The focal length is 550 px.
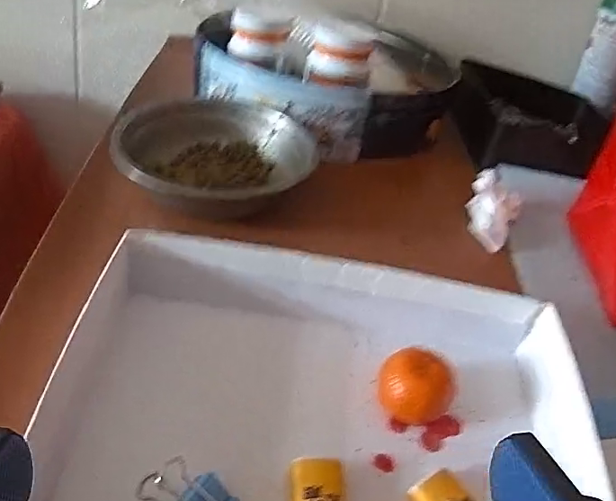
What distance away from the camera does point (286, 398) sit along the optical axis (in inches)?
10.73

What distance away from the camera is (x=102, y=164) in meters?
0.403

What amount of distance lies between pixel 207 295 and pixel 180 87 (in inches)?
12.24

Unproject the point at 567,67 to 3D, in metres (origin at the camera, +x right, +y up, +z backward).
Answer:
(0.365, 0.259, -0.688)

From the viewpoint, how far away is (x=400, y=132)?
47.4cm

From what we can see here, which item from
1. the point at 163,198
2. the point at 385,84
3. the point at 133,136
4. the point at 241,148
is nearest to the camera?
the point at 163,198

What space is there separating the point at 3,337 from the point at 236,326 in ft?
0.427

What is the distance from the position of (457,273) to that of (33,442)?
0.958 ft

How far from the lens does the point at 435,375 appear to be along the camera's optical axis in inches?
10.39

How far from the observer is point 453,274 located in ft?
1.244

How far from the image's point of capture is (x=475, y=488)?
248 mm

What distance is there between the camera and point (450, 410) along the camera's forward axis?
28.4cm

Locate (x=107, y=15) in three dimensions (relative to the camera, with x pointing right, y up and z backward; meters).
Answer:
(-0.253, 0.310, -0.643)

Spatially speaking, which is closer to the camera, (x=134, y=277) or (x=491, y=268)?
(x=134, y=277)

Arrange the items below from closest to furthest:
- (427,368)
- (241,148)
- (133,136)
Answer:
(427,368)
(133,136)
(241,148)

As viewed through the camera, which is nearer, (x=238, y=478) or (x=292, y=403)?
(x=238, y=478)

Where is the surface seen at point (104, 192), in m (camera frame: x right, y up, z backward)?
(-0.145, 0.043, -0.379)

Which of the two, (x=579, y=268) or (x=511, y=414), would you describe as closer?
(x=511, y=414)

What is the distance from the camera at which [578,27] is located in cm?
65.1

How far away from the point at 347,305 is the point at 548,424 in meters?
0.133

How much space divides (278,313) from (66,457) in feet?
0.472

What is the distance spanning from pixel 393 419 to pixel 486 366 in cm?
7.6

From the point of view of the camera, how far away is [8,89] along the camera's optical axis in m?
0.694
